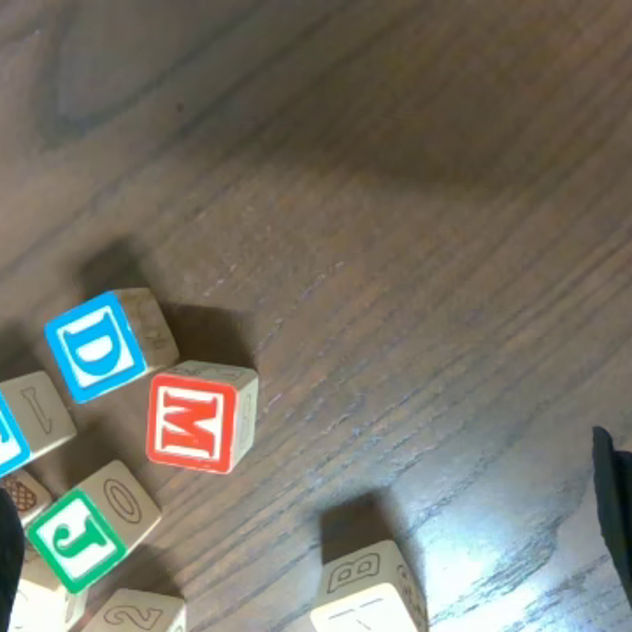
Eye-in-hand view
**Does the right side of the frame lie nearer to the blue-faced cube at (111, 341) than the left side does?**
no

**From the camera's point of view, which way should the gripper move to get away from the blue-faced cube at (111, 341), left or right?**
right

